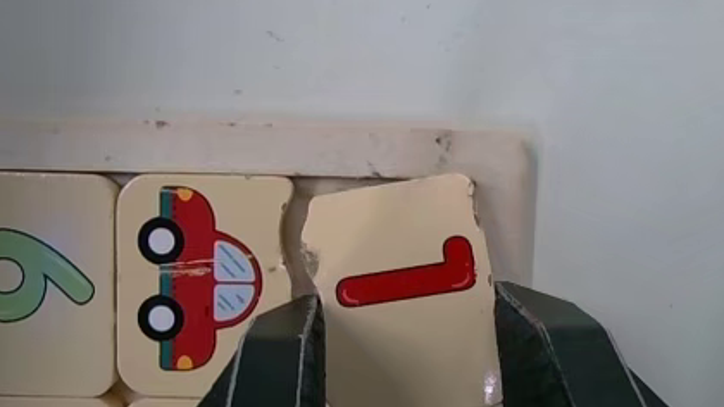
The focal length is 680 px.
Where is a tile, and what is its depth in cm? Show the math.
Position in the image: (24, 238)
Edges: (25, 393), (28, 174)
Size in the image = √((28 − 25)² + (393 − 174)²) = 219 px
Physical size ≈ 3.6 cm
Depth = focal length × physical size ÷ size in the image = 680 × 3.6 ÷ 219 = 11.2 cm
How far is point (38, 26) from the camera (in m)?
0.109
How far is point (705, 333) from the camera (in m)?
0.116
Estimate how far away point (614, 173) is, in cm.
11.3
